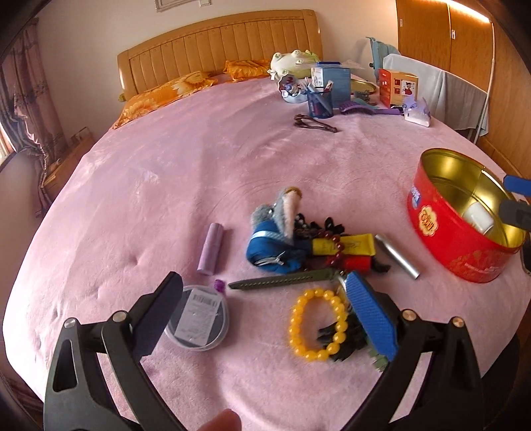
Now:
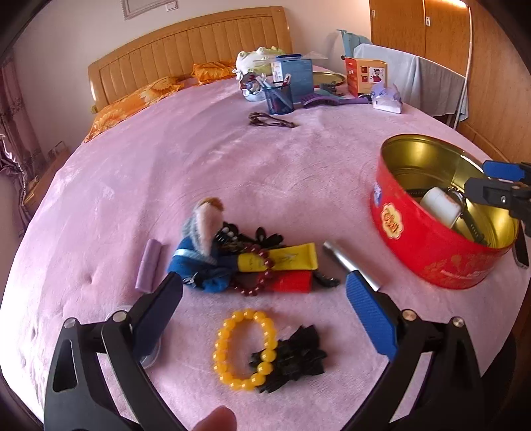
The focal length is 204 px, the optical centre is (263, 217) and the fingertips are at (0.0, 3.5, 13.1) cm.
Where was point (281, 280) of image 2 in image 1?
[347, 264]
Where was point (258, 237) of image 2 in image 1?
[326, 225]
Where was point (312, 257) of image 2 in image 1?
[371, 245]
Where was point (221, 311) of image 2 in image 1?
[293, 290]
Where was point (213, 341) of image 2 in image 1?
[287, 317]
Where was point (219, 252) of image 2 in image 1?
[295, 236]
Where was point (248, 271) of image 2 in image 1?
[320, 254]
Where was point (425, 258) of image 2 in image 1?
[453, 252]
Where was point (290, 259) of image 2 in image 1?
[355, 245]
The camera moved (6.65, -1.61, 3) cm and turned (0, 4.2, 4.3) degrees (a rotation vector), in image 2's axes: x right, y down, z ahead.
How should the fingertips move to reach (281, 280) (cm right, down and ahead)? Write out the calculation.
Match in image 1: (347, 264)
Lens distortion: too large to triangulate
Depth by eye ≈ 19.2 cm
Right of the camera ≈ 1.8 cm
Down from the camera ≈ 6.2 cm
From the fingertips = (right, down, depth) - fingertips = (1.8, 6.2, 19.2) - (0.0, 3.5, 13.1) = (1.8, 2.7, 6.1) cm
Is that point where the fingertips would close? no
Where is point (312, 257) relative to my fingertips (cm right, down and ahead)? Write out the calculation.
Match in image 1: (371, 245)
Lens distortion: too large to triangulate
Depth by eye ≈ 19.9 cm
Right of the camera ≈ 4.9 cm
Down from the camera ≈ 4.0 cm
From the fingertips = (right, down, depth) - fingertips = (4.9, 4.0, 19.9) - (0.0, 3.5, 13.1) = (4.9, 0.5, 6.8) cm
Is that point where the fingertips would close? no
